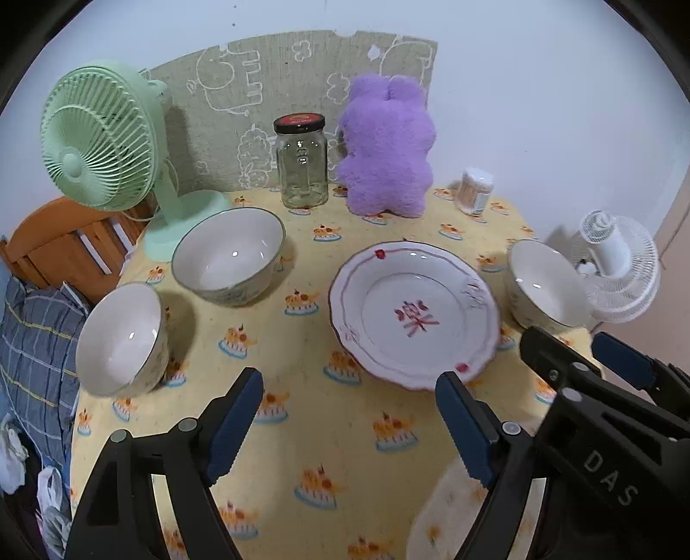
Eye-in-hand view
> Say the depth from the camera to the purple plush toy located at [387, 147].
That's 30.4 cm.
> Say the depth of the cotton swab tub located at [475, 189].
That's 36.1 cm.
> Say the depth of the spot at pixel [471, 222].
That's 38.6 cm.
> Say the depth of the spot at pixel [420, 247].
That's 29.9 cm.
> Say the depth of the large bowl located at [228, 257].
That's 28.8 cm.
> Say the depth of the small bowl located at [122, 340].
That's 21.5 cm.
